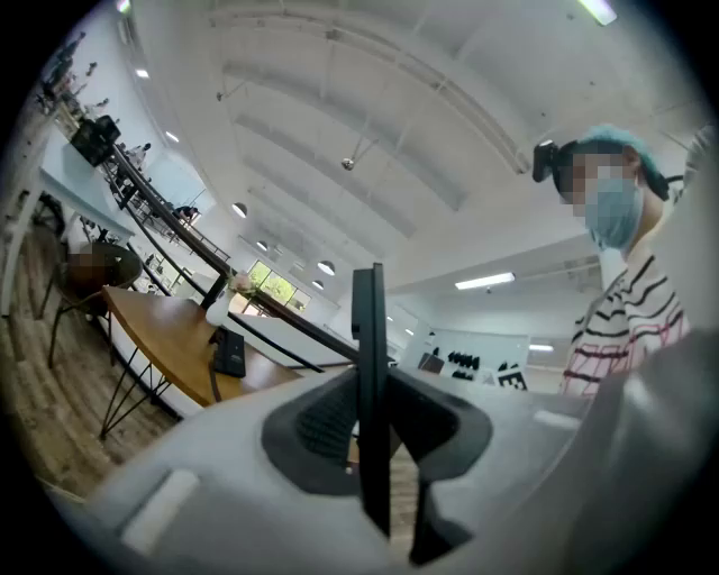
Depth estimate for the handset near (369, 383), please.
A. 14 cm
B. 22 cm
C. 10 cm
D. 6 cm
C
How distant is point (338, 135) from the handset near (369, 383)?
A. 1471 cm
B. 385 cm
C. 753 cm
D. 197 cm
B
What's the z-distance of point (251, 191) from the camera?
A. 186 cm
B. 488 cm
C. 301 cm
B
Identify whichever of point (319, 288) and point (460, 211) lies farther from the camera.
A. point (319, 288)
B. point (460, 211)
A
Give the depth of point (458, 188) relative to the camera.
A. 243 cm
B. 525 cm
A
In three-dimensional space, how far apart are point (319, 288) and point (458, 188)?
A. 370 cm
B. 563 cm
B
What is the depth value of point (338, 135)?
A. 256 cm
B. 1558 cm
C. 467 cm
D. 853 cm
A
